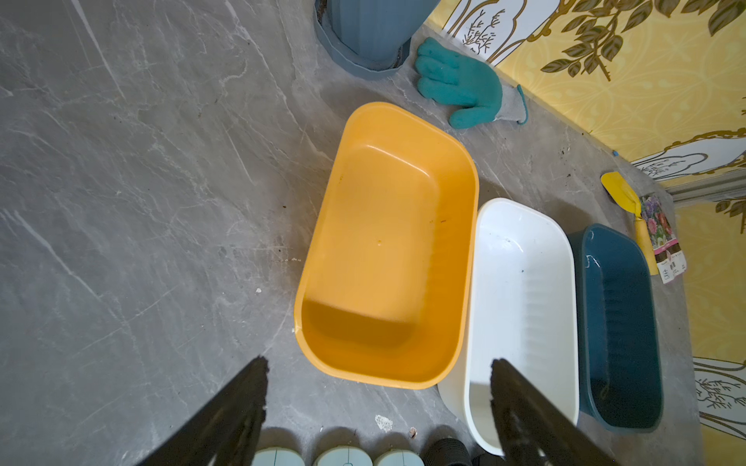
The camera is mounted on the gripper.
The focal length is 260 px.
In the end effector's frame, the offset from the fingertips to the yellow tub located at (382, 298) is 8 mm to the right, 112 mm down and 165 mm forward.
